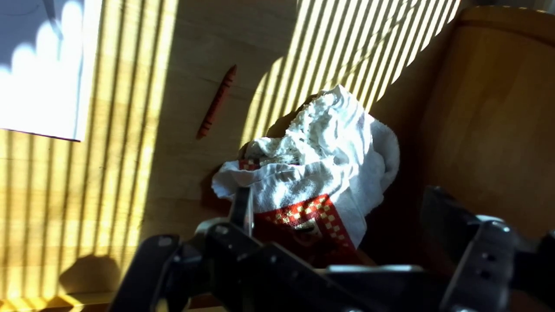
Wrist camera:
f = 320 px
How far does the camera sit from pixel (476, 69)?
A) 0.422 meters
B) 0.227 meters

A

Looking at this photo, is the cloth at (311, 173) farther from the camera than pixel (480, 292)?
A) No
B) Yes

B

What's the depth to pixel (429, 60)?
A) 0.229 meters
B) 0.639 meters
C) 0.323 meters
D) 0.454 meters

D

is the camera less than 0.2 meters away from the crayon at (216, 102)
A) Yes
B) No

B

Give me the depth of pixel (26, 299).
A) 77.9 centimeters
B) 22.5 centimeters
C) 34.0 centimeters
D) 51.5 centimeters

C

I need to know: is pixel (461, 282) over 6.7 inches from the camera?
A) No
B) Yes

A

